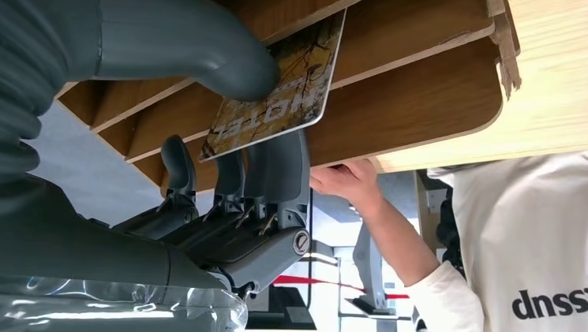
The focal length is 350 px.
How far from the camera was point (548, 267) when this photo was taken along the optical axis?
0.47 meters

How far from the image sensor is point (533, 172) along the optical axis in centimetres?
50.6

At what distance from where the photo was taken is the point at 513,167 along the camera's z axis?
0.53 meters

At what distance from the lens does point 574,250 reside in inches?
18.28

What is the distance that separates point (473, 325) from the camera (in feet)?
1.61

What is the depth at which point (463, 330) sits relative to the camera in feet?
1.60
